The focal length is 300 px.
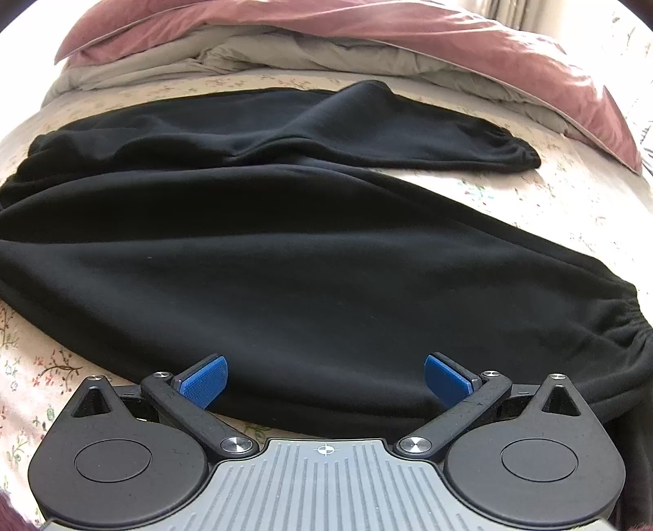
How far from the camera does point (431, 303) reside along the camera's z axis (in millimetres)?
192

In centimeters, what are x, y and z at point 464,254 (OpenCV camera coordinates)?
(10.0, -2.0, 21.3)

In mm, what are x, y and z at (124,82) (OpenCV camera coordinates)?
(-464, -445, 456)

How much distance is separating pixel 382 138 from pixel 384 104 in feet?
0.287

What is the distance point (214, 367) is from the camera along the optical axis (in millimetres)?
107

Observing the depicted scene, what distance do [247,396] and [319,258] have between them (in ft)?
0.308

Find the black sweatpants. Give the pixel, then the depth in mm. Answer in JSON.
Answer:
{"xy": [309, 261], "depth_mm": 191}

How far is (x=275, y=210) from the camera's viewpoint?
20.8cm

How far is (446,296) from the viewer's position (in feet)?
0.641

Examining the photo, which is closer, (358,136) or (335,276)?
(335,276)

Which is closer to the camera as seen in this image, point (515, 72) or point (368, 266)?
point (368, 266)

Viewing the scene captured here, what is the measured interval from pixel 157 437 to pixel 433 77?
64.9 centimetres

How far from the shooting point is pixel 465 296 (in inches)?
7.77

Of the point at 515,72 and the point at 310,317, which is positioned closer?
the point at 310,317

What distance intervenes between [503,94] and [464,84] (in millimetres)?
94

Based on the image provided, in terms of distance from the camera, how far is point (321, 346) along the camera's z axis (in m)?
0.168

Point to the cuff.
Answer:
(629, 331)

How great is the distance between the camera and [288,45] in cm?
43.6

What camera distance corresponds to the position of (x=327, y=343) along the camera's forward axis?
0.557 feet
